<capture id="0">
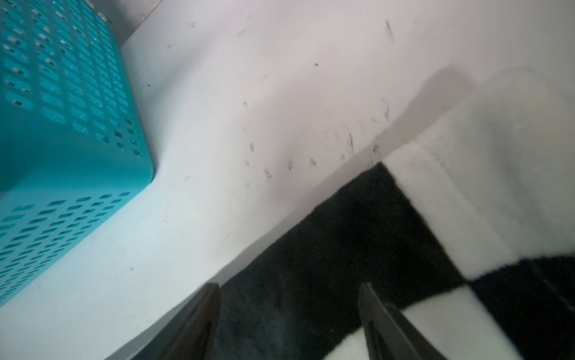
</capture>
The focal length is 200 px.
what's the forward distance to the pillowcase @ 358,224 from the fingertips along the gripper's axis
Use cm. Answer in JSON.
{"result_cm": 2.6}

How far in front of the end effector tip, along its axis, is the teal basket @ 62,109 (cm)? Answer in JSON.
{"result_cm": 6.2}

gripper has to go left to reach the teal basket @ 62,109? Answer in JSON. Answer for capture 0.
{"result": true}

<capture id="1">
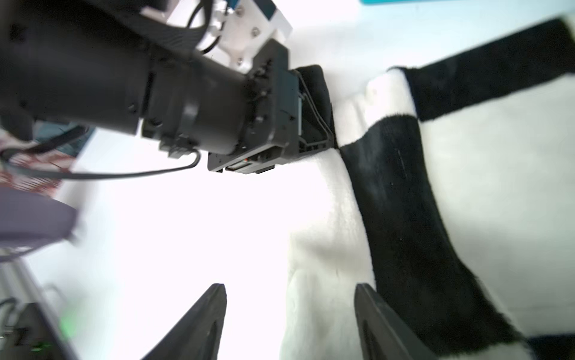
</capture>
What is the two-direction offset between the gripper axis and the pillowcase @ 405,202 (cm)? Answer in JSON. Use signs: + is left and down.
{"left_cm": -9.0, "down_cm": -0.2}

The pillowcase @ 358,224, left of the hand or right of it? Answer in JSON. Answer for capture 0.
{"result": "right"}

